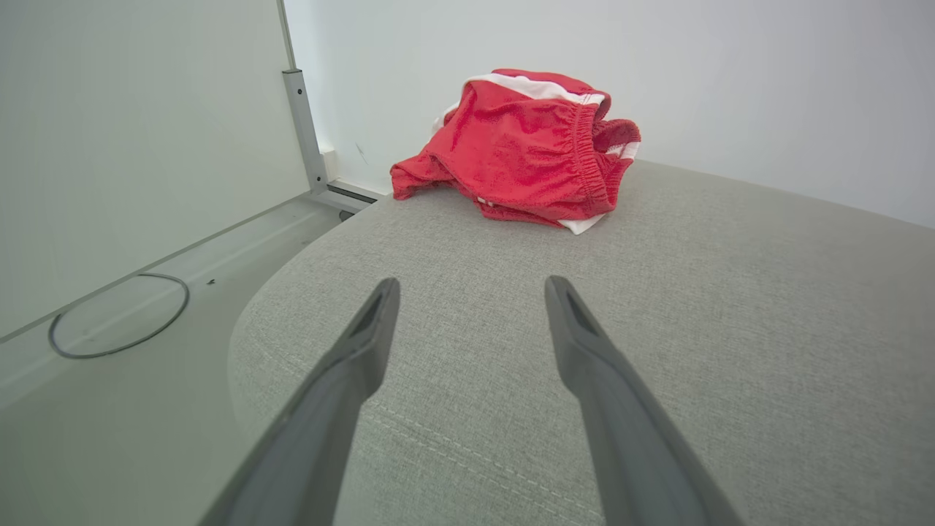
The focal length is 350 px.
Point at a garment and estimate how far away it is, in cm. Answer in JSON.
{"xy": [524, 148], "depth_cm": 30.0}
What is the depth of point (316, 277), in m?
0.300
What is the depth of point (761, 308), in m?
0.245
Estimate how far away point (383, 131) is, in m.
0.903
